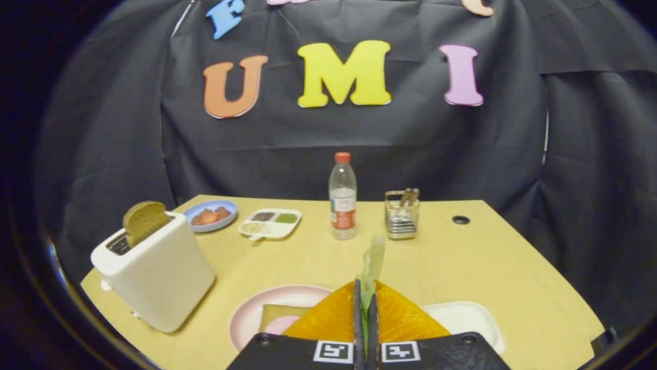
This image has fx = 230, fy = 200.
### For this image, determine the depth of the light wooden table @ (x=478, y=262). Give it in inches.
Its depth is about 14.7 inches.

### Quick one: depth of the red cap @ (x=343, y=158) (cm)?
Maybe 48.2 centimetres.

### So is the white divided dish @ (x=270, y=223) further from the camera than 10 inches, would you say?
yes

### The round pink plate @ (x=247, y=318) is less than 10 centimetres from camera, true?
no

